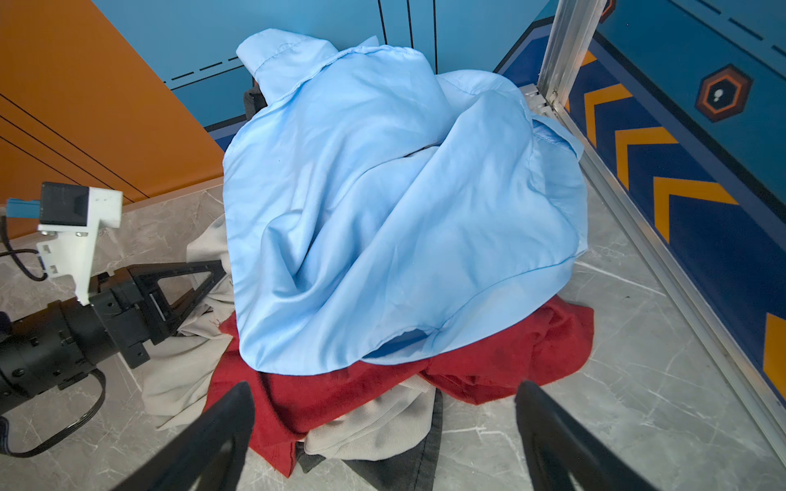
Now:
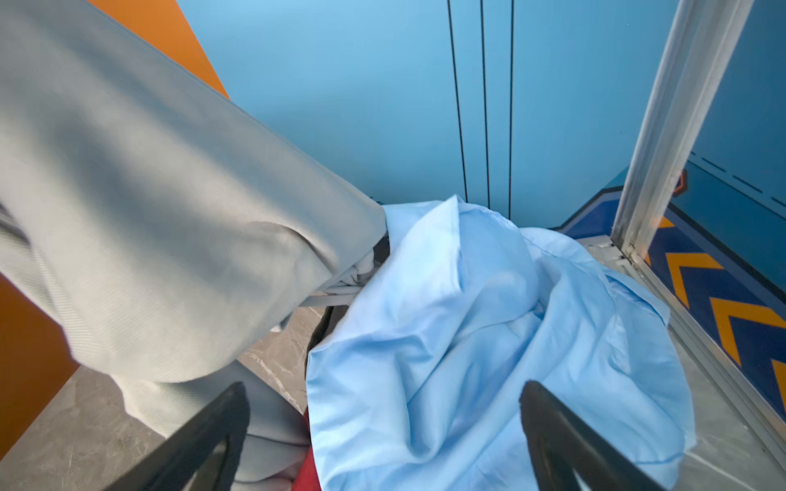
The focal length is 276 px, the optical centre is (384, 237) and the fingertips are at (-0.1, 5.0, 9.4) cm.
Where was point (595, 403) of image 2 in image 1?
[508, 225]
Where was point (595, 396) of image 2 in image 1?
[509, 219]
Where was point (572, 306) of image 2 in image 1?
[481, 128]
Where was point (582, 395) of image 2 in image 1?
[497, 221]
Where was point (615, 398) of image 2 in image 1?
[527, 218]
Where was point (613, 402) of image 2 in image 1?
[525, 221]
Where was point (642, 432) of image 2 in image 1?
[546, 242]
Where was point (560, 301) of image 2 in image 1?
[466, 124]
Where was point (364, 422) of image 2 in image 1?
[254, 287]
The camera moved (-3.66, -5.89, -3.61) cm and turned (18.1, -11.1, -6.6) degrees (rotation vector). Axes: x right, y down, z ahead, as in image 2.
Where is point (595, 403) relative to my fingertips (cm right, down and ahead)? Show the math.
Same point in image 1: (508, 225)
Lens distortion: small, but non-square pixels can throw off triangulation
Depth by eye ≈ 24.4 cm
Right of the camera ≈ 18.8 cm
Down from the camera ≈ 13.7 cm
Offset = (right, down, depth) - fingertips = (18.8, 13.7, 24.4) - (-0.1, 5.0, 9.4) = (18.9, 8.7, 15.0) cm
If I closed now, would that point be between the fingertips? no
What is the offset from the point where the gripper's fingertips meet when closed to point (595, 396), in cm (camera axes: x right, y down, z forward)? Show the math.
Same point in image 1: (509, 219)
Lens distortion: small, but non-square pixels can throw off triangulation
Depth by eye ≈ 25.0 cm
Right of the camera ≈ 19.3 cm
Down from the camera ≈ 13.5 cm
Offset = (right, down, depth) - fingertips = (19.3, 13.5, 25.0) - (-0.1, 5.0, 9.4) = (19.4, 8.5, 15.6) cm
If I closed now, would that point be between the fingertips? no
